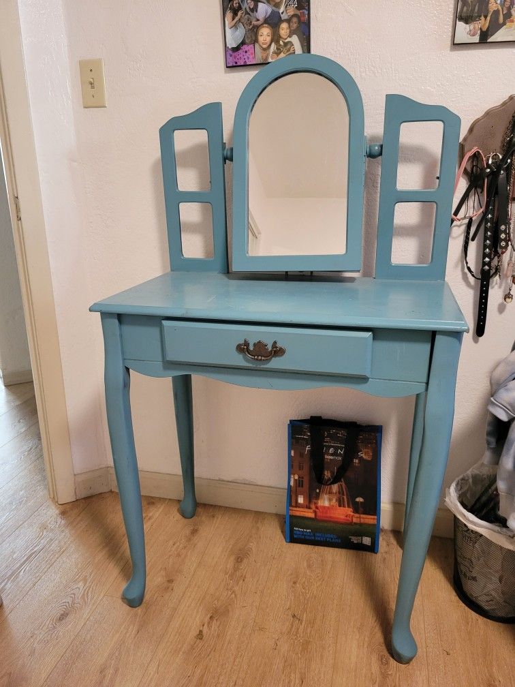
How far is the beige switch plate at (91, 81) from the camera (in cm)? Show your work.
Opposite edges: (90, 59), (94, 108)
Physical span ≈ 13.7 cm
Span in pixels = √((94 - 90)² + (108 - 59)²) = 49 px
Focal length ≈ 480 px
Distance = focal length · physical span / span in pixels = 480 · 13.7 / 49 = 134.2 cm
